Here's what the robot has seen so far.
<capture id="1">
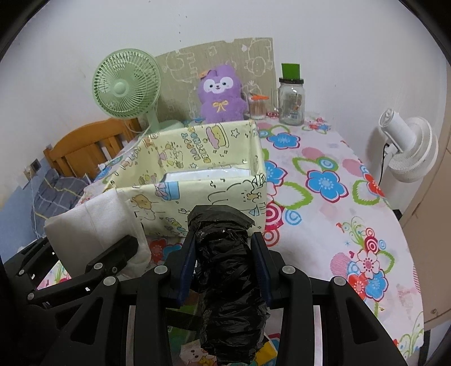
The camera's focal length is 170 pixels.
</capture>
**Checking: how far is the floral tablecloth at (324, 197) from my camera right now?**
0.244 m

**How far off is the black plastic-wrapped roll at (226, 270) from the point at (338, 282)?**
0.065 m

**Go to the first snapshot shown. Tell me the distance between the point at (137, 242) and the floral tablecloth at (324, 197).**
0.263 m

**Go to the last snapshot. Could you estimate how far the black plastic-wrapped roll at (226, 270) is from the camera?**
0.099 m

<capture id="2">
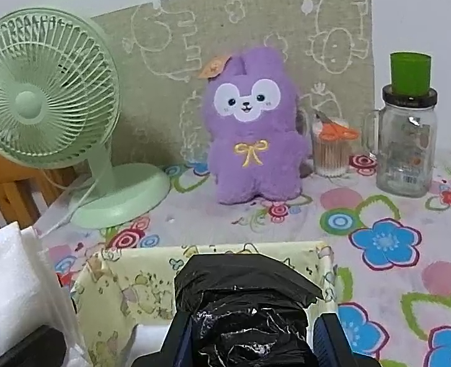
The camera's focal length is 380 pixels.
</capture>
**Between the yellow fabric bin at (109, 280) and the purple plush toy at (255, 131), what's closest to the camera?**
the yellow fabric bin

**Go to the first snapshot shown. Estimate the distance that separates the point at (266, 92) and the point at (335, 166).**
0.374 m

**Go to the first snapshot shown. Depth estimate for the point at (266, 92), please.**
0.514 m

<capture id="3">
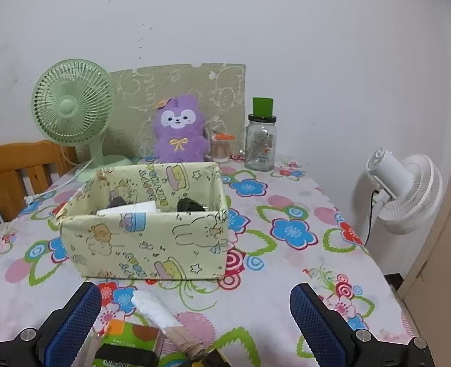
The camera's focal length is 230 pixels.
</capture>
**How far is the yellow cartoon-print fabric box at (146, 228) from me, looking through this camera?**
0.221 m

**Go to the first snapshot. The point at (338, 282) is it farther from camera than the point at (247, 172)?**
no

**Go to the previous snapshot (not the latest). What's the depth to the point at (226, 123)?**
0.510 m

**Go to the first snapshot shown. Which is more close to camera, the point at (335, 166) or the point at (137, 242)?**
the point at (137, 242)

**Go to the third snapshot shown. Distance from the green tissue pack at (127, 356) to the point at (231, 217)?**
0.283 m

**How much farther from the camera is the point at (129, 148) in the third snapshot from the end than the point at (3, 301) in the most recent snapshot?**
0.346 m

